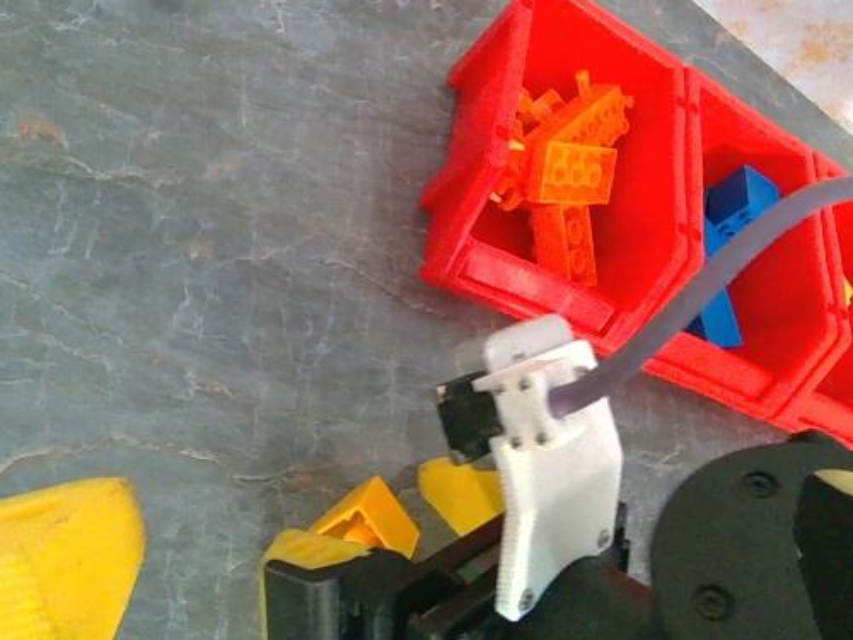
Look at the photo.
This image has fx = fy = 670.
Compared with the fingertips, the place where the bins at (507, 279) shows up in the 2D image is higher.
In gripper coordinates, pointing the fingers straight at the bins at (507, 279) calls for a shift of 0.021 metres to the right and 0.079 metres down.
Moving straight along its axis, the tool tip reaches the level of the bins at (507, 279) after 0.223 metres.
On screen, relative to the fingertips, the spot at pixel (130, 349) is higher.
